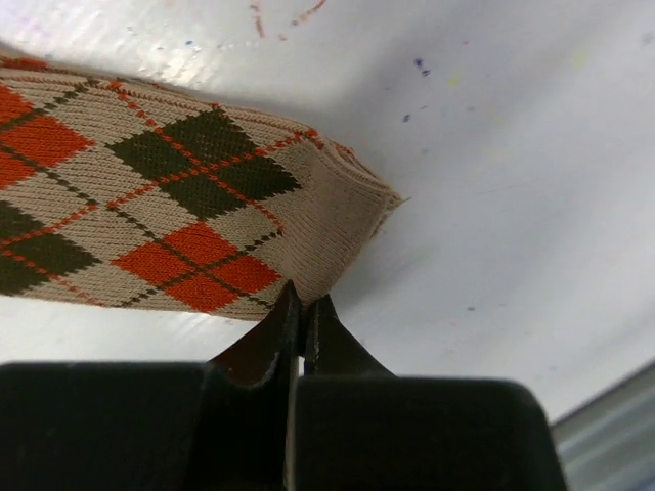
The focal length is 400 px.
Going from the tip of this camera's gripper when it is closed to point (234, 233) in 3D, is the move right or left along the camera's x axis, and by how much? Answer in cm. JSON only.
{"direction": "left", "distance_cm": 2.5}

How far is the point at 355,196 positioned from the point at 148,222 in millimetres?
68

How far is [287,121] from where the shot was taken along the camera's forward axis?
0.410 feet

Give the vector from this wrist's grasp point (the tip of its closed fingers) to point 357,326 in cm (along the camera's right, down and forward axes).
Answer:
(1.9, 1.5, 1.8)

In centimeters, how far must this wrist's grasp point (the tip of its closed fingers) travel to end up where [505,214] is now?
8.1

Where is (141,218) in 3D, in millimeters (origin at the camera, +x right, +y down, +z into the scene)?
(-60, -10, 130)

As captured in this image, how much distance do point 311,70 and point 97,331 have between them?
0.126m

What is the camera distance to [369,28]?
0.398ft

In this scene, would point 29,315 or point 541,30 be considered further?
point 29,315

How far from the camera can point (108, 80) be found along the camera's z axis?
0.115 m

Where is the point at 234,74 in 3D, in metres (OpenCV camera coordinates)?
(-0.028, -0.053, 0.122)

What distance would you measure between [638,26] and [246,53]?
0.127 metres

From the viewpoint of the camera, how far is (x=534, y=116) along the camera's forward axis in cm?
13.8

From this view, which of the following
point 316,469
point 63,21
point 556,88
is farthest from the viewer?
point 556,88

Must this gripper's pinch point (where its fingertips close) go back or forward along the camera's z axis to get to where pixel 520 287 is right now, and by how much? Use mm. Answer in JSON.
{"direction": "forward", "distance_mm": 19}

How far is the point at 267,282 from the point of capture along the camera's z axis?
145mm

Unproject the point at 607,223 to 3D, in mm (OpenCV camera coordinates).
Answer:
(114, -10, 160)

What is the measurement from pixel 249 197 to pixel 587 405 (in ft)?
0.656

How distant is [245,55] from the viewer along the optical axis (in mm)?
121

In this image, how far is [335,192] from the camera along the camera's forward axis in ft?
0.405

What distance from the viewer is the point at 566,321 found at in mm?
179

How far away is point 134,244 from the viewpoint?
133 millimetres

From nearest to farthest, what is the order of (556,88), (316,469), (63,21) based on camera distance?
(316,469), (63,21), (556,88)

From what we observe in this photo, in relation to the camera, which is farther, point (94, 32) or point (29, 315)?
point (29, 315)

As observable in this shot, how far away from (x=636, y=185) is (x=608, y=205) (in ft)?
0.039

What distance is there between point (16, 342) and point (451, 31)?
19.2 cm
